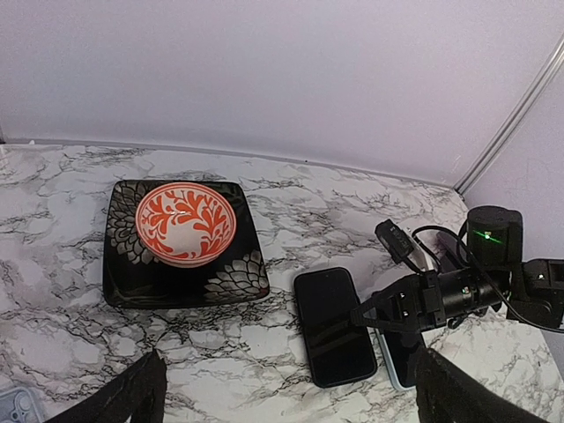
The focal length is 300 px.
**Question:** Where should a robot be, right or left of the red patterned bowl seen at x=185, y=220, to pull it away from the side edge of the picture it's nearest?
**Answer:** Right.

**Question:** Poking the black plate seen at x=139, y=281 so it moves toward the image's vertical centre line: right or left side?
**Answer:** Left.

